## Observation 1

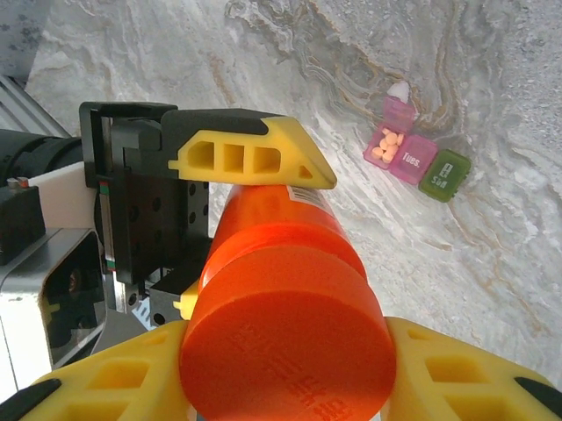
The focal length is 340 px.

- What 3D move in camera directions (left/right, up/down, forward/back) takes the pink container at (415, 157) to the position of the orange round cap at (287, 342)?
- left by 11.6 centimetres, down by 7.3 centimetres, back by 23.3 centimetres
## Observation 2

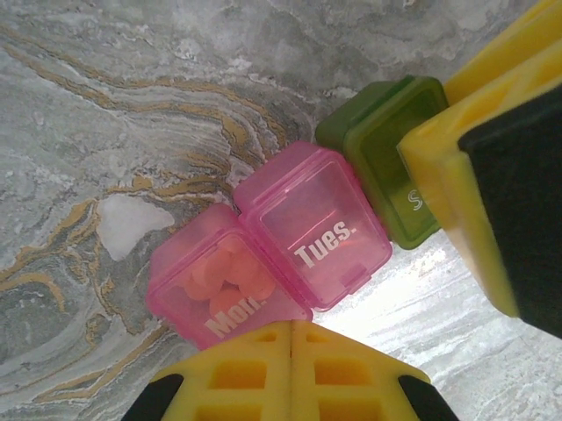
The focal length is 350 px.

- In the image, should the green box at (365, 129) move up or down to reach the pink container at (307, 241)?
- down
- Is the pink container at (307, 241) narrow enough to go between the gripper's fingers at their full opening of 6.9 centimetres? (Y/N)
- Y
